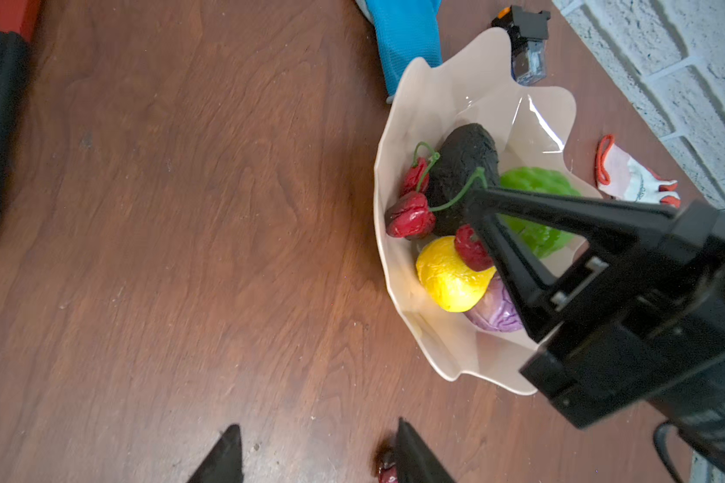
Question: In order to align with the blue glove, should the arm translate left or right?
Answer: Right.

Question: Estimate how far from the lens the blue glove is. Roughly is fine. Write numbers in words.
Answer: Twenty-five centimetres.

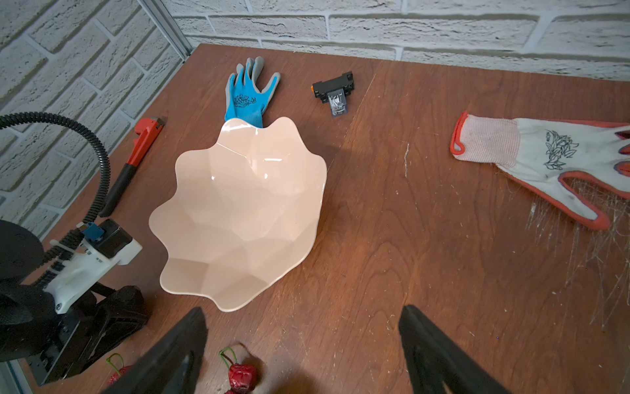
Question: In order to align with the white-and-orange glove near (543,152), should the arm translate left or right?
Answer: Right.

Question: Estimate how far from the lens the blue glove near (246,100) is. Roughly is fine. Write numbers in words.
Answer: Forty-five centimetres.

